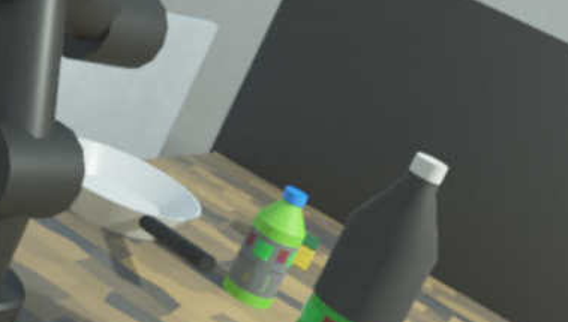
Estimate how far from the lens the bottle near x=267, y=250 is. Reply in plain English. In this image, the depth of the bottle near x=267, y=250 is roughly 1.29 m.
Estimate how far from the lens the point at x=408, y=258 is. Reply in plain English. In this image, the depth of the point at x=408, y=258 is roughly 0.91 m.
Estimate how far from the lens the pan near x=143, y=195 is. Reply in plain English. In this image, the depth of the pan near x=143, y=195 is roughly 1.50 m.
